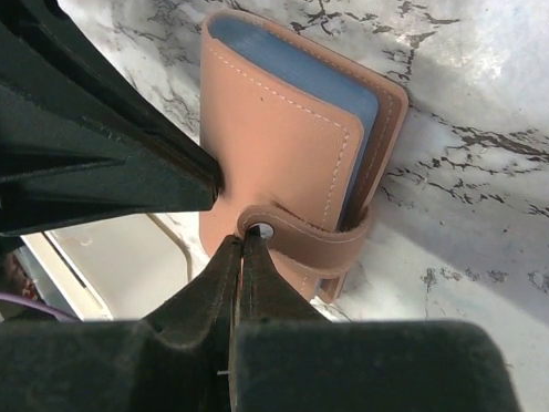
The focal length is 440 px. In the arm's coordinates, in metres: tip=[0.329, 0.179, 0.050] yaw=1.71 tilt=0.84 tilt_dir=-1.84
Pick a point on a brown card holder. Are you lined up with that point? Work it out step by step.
Brown card holder: pixel (285, 145)
Where the gripper would land, going straight down: (317, 200)
Error right in the image ~ 0.009 m, after correcting for the viewing angle (in raw pixels, the point is left of the landing spot)
Error up in the image ~ 0.037 m
Image right, in the arm's axes = (cos(yaw), sin(yaw)) = (cos(1.71), sin(1.71)) = (-0.139, 0.990)
Image up, in the arm's axes = (-sin(yaw), cos(yaw)) = (-0.990, -0.139)
Move = error right * image right + error up * image up = 0.009 * (-0.139, 0.990) + 0.037 * (-0.990, -0.139) = (-0.038, 0.004) m
Goal = tip + move = (0.329, 0.179) + (-0.038, 0.004) = (0.291, 0.183) m
Distance to move = sqrt((-0.038)**2 + 0.004**2) = 0.038 m
Lined up (within 0.02 m)? 0.038 >= 0.02, so no
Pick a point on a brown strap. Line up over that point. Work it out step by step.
Brown strap: pixel (323, 253)
Where the gripper would land, going straight down: (317, 200)
Error right in the image ~ 0.024 m
Error up in the image ~ 0.003 m
Image right, in the arm's axes = (cos(yaw), sin(yaw)) = (cos(1.71), sin(1.71)) = (-0.139, 0.990)
Image up, in the arm's axes = (-sin(yaw), cos(yaw)) = (-0.990, -0.139)
Move = error right * image right + error up * image up = 0.024 * (-0.139, 0.990) + 0.003 * (-0.990, -0.139) = (-0.006, 0.023) m
Goal = tip + move = (0.329, 0.179) + (-0.006, 0.023) = (0.323, 0.202) m
Distance to move = sqrt((-0.006)**2 + 0.023**2) = 0.024 m
Lined up before moving (within 0.02 m)? 0.024 >= 0.02, so no
